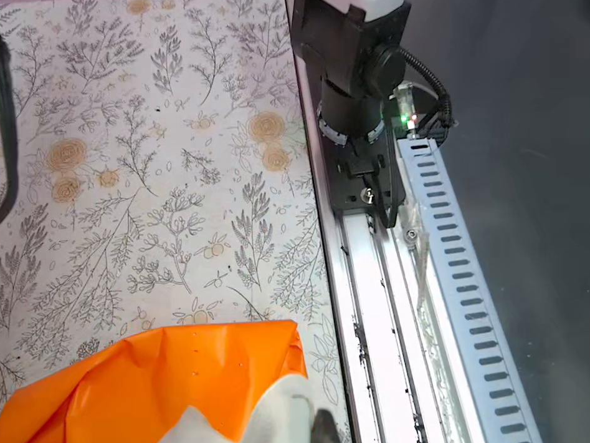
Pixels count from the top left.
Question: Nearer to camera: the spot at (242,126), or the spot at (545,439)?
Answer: The spot at (545,439).

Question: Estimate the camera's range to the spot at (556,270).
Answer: 35.6 cm.

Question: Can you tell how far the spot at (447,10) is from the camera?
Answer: 51.0 cm.

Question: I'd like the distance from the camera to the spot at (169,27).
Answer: 51.2 cm.

